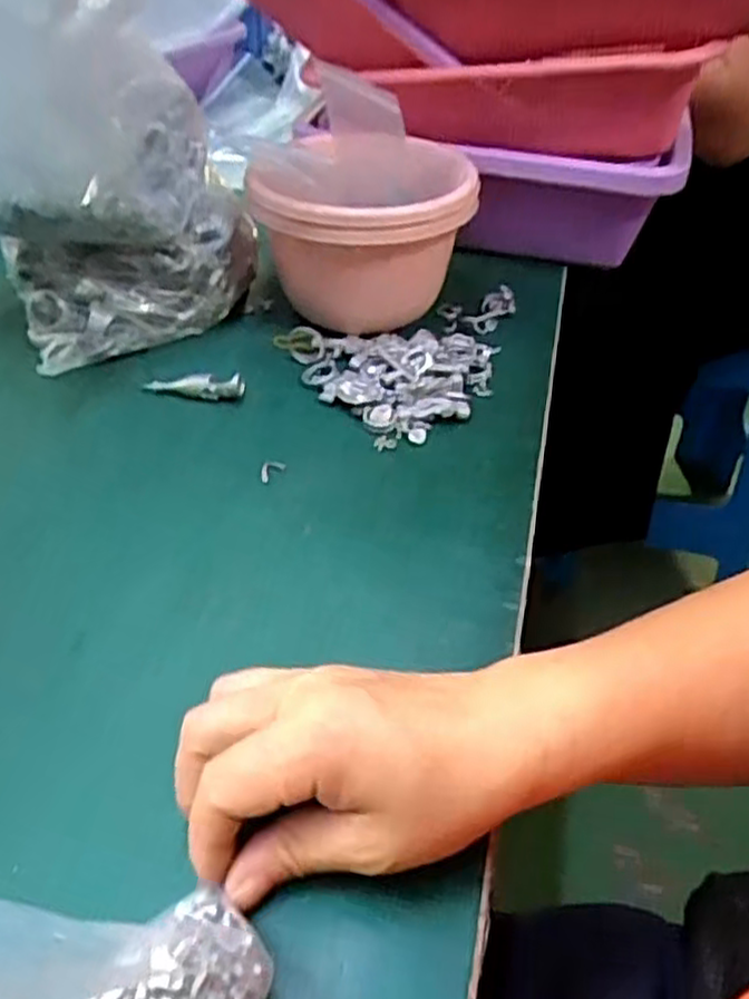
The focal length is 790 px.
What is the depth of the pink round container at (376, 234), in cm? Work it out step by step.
Opposite edges: (246, 199), (479, 199)
Physical span ≈ 15.4 cm
Span in pixels = 479 − 246 = 233 px
Distance = focal length × physical span ÷ span in pixels = 790 × 15.4 ÷ 233 = 52.2 cm
